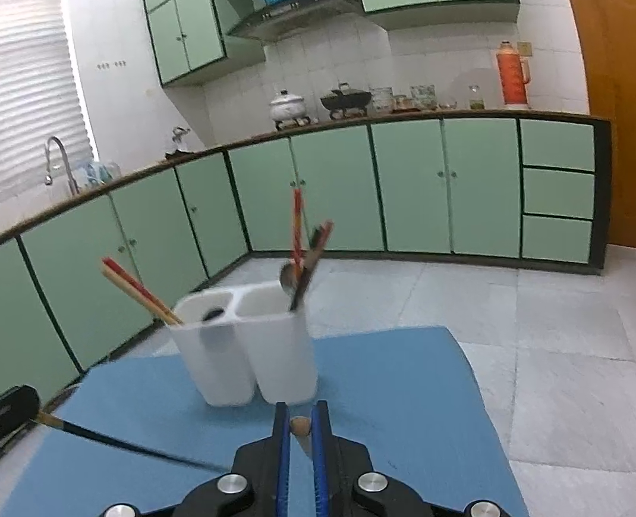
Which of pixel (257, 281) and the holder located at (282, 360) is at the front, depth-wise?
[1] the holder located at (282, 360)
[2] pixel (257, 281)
1

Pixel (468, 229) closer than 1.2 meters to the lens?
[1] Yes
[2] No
2

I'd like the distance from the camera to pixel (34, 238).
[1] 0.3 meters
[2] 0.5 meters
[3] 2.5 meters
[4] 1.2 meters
4

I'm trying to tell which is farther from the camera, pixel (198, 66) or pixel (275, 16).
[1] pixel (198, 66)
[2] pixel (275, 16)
1

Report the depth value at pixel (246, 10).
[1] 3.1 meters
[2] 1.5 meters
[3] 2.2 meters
3

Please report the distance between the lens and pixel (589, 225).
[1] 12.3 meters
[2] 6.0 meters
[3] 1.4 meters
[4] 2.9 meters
3

